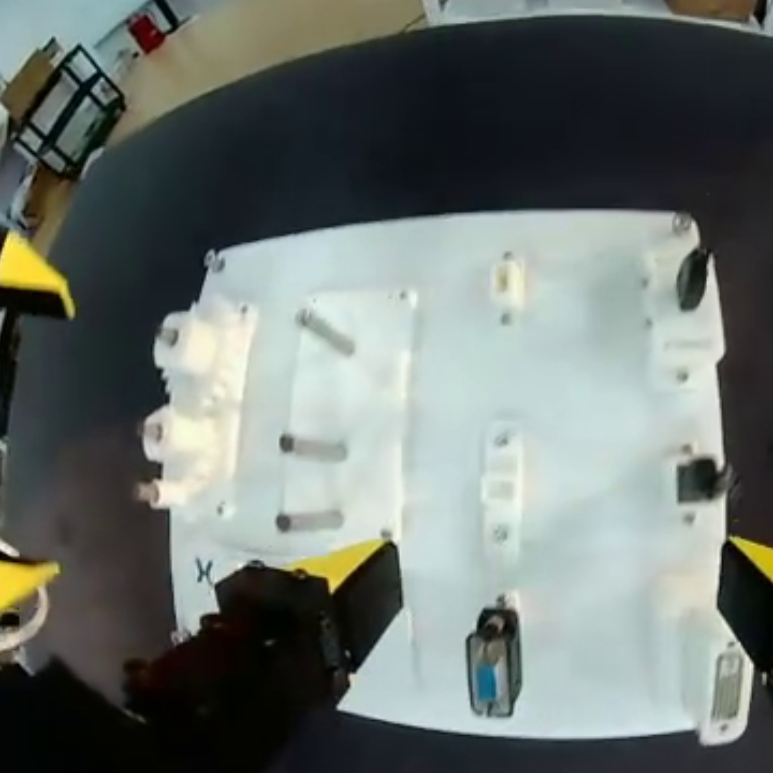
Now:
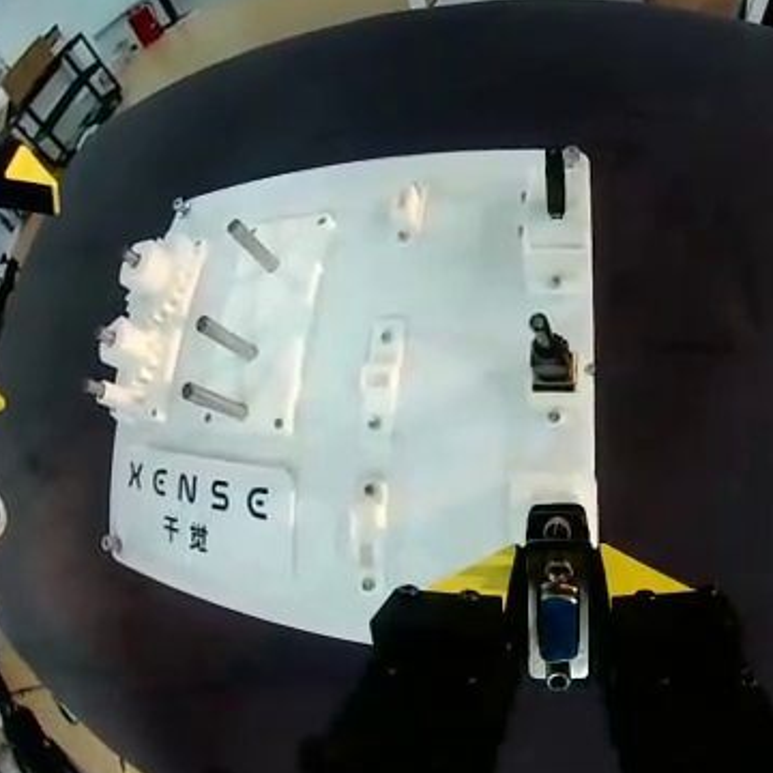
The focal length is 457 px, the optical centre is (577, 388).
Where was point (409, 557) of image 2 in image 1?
[549, 660]
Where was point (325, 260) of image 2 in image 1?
[413, 346]
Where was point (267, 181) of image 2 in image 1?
[318, 235]
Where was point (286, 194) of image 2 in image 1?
[346, 254]
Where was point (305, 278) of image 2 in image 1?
[392, 366]
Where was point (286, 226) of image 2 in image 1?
[358, 301]
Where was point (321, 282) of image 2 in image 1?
[411, 372]
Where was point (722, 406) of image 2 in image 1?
out of view
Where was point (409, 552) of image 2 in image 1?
[549, 656]
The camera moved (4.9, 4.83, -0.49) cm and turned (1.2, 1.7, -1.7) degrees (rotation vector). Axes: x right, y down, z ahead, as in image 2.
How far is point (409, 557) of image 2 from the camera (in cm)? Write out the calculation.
Same point in image 1: (549, 660)
Lens distortion: too large to triangulate
Estimated depth ≈ 17.3 cm
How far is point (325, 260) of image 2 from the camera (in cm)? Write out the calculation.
Same point in image 1: (413, 346)
Lens distortion: too large to triangulate
Estimated depth ≈ 20.7 cm
